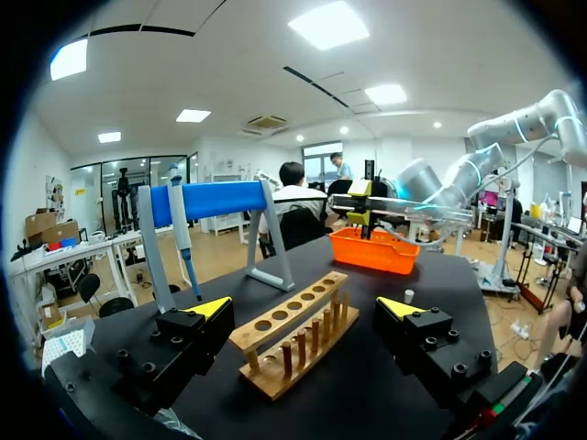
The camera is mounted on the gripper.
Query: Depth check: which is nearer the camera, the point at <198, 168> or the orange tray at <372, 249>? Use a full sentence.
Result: Out of the point at <198, 168> and the orange tray at <372, 249>, closest to the camera is the orange tray at <372, 249>.
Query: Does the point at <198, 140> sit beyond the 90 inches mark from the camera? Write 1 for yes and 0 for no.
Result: 1
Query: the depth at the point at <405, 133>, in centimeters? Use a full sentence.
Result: From where the picture was taken, the point at <405, 133> is about 413.6 centimeters away.
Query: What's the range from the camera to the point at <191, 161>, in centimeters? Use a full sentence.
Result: The point at <191, 161> lies at roughly 492.2 centimeters from the camera.
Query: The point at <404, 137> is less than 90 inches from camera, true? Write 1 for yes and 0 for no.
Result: 0
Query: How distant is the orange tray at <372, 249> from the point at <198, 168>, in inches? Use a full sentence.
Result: Taking depth into account, the point at <198, 168> and the orange tray at <372, 249> are 197.1 inches apart.
